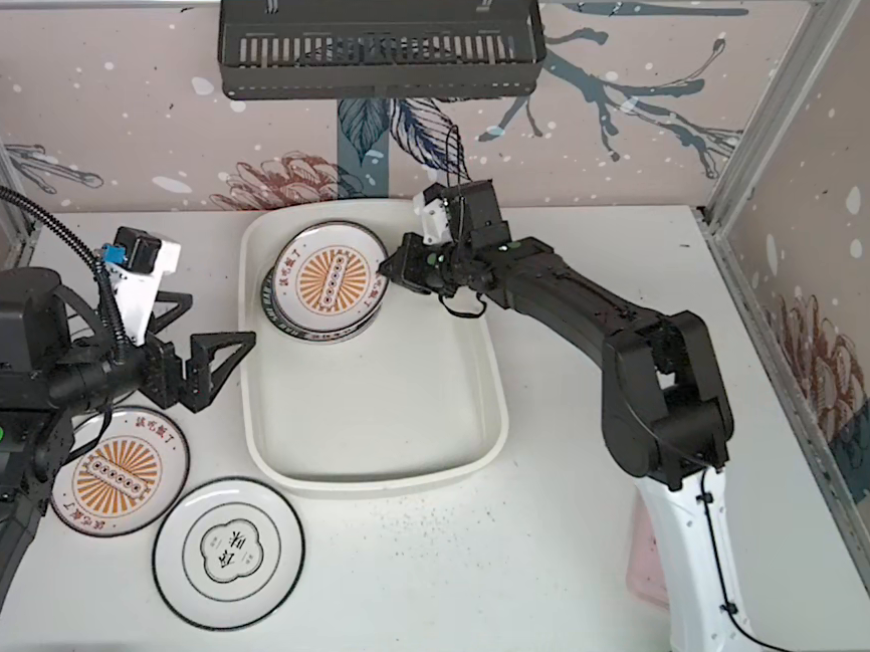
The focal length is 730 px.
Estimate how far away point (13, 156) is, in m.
1.178
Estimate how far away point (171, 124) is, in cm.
113.7
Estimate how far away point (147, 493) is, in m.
0.923
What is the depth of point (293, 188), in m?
1.238
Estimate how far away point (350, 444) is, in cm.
95.4
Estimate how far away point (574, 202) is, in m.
1.261
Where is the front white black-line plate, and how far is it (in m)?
(229, 553), 0.871 m
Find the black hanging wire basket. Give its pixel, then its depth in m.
(488, 40), 0.961 m
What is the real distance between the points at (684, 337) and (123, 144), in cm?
87.3
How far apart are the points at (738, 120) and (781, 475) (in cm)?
53.5
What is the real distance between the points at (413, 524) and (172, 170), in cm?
67.8
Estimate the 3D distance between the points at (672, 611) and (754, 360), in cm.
51.8
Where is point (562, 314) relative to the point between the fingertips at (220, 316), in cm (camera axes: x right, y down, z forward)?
33.1, -0.1, 1.0
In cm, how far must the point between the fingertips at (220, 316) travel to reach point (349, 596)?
38.2
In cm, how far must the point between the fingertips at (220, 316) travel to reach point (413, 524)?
39.1
